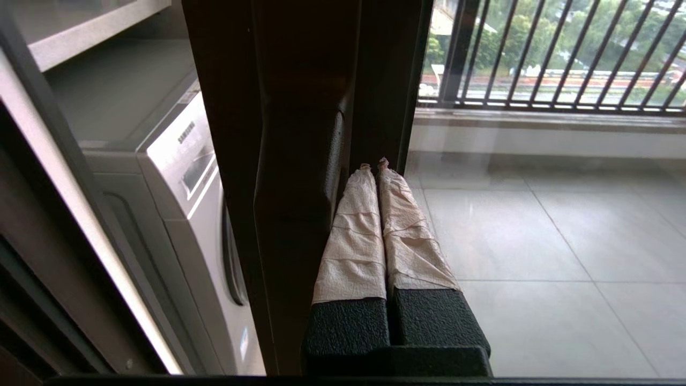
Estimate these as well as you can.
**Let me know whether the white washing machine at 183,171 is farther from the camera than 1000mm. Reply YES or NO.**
NO.

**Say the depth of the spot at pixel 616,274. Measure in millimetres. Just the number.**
1435

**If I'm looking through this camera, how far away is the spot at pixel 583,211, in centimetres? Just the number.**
168.7

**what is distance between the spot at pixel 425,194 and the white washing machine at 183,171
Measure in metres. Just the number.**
1.332

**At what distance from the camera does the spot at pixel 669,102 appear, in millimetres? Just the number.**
1986

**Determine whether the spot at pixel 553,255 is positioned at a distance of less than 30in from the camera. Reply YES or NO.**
NO.

